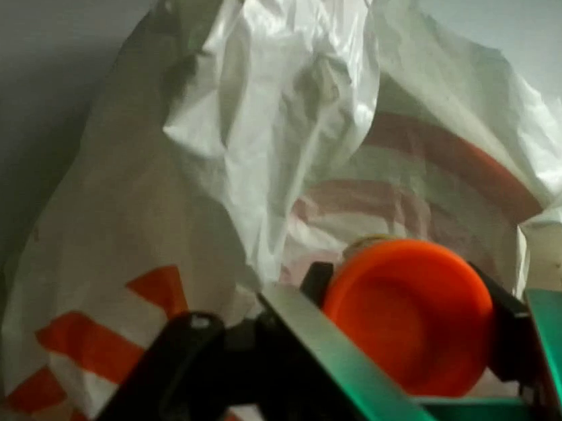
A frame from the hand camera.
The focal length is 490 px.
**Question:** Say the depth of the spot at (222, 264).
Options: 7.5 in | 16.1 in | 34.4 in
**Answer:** 7.5 in

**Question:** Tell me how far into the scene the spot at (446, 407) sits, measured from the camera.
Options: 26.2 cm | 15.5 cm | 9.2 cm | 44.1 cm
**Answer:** 9.2 cm

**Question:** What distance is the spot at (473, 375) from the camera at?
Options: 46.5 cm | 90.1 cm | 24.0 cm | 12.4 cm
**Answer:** 12.4 cm

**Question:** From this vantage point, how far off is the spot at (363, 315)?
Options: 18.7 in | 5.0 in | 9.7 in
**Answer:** 5.0 in

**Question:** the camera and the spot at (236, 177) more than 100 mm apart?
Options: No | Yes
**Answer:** Yes

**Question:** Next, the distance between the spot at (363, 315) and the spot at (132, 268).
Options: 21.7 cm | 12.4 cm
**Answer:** 12.4 cm

